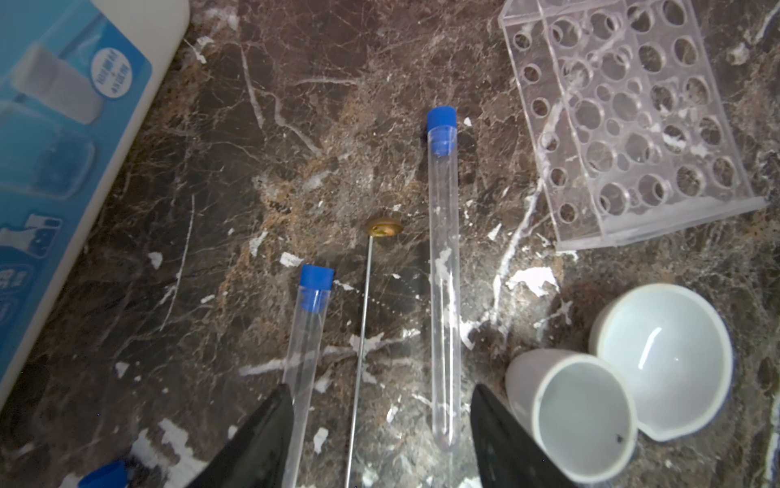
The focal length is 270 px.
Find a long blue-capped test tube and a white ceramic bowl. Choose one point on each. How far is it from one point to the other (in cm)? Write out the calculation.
Long blue-capped test tube: at (443, 275), depth ~ 14.6 cm
White ceramic bowl: at (666, 359), depth ~ 13.6 cm
Gap across the image ~ 11.5 cm
Depth gap = 14.6 - 13.6 = 1.0 cm
Distance = sqrt(gap across the image**2 + depth gap**2) = sqrt(11.5**2 + 1.0**2) = 11.5 cm
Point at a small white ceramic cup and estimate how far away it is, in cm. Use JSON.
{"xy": [570, 416], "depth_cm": 12.6}
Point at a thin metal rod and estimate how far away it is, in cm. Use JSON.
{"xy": [364, 321], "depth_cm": 14.1}
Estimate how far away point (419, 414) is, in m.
0.141
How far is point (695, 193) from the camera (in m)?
0.158
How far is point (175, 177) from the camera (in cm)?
14.4
